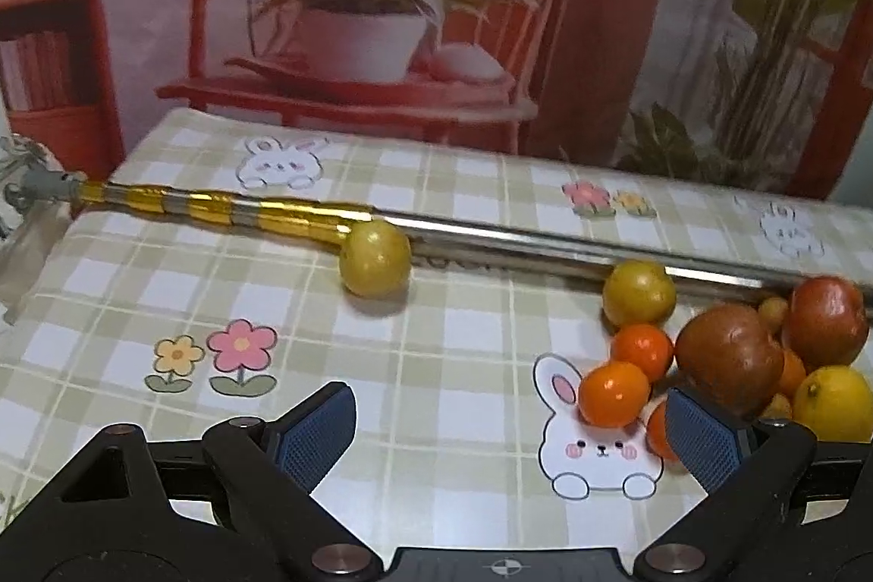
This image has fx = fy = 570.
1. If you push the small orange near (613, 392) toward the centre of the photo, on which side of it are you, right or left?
Right
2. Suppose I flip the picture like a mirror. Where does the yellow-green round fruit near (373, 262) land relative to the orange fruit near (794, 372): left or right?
Right
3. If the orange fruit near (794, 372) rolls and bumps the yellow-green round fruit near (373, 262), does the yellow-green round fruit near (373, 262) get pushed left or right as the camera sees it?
Left
